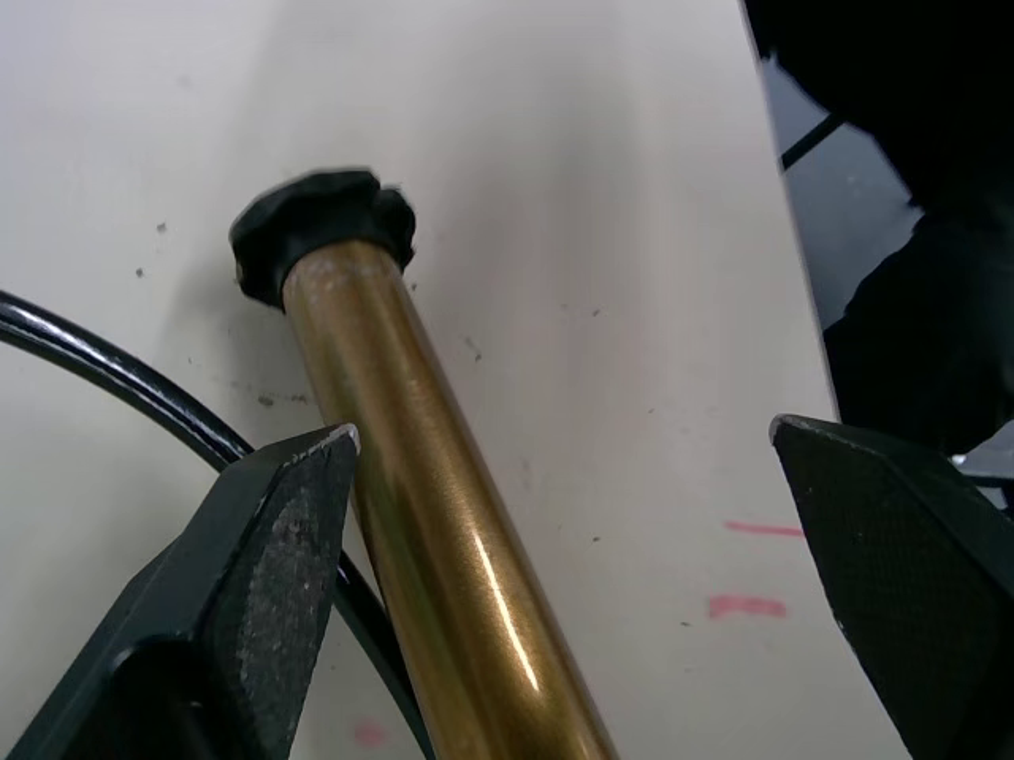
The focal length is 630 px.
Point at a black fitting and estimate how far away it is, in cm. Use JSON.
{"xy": [322, 209], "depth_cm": 14.6}
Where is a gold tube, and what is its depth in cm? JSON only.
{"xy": [498, 684], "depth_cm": 10.3}
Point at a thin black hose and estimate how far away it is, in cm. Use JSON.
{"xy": [29, 328], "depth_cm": 13.0}
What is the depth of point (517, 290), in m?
0.190
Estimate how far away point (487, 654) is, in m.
0.105
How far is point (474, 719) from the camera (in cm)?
10.1
